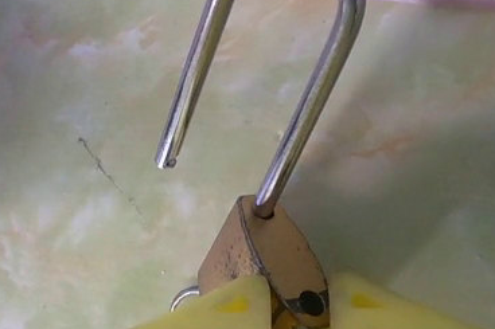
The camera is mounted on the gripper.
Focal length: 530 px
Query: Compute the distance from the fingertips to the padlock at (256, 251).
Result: Approximately 1.2 centimeters.
